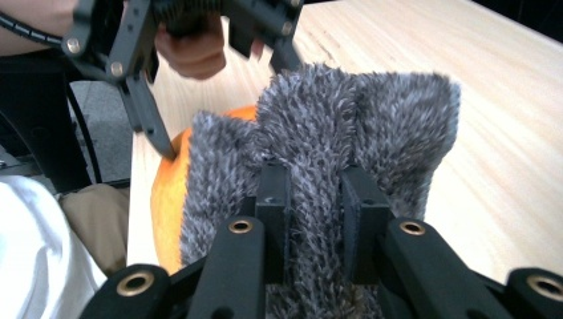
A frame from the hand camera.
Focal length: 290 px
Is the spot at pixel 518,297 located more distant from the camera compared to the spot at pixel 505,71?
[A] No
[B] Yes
[A]

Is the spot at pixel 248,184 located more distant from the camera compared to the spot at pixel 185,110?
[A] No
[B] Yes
[A]

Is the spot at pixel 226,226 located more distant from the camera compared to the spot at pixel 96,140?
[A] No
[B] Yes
[A]

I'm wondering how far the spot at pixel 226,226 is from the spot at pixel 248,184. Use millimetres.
27 mm

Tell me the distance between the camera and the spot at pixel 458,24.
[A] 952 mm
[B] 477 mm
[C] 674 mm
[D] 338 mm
[B]

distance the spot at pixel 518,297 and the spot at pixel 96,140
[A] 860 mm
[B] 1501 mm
[B]

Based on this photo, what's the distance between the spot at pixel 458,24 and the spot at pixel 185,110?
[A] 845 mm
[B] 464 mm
[B]

